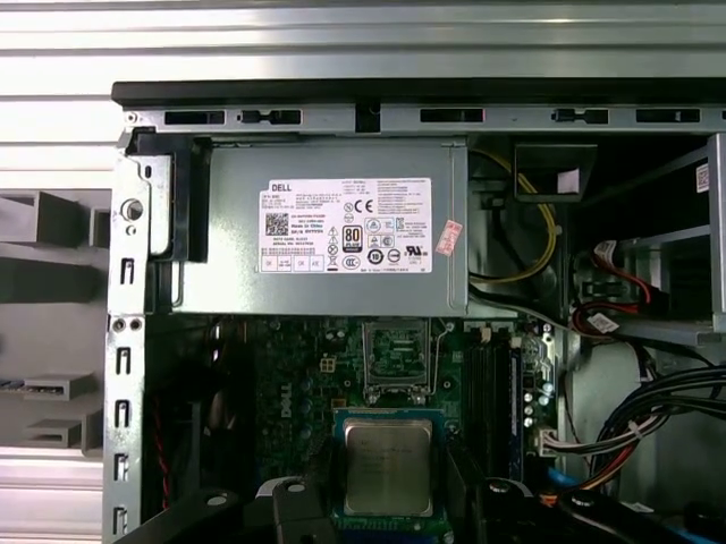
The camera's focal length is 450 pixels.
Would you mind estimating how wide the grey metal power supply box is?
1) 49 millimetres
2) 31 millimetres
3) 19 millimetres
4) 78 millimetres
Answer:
4
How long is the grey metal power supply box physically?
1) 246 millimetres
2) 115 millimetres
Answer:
2
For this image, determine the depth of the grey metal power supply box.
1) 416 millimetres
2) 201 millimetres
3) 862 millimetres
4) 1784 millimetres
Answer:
2
